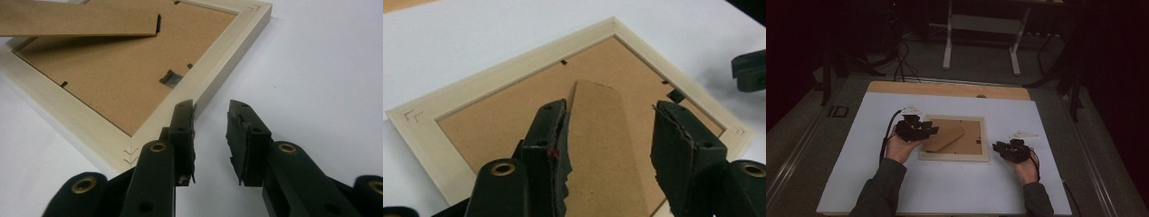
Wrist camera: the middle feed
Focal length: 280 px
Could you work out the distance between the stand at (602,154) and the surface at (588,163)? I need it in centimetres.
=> around 1.4 cm
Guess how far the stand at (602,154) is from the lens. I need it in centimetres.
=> around 19.2 cm
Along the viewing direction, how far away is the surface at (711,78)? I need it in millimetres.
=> around 339 mm
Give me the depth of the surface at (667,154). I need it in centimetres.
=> around 9.0 cm
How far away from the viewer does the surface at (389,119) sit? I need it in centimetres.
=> around 22.0 cm
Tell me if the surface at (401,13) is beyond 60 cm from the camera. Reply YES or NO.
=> NO
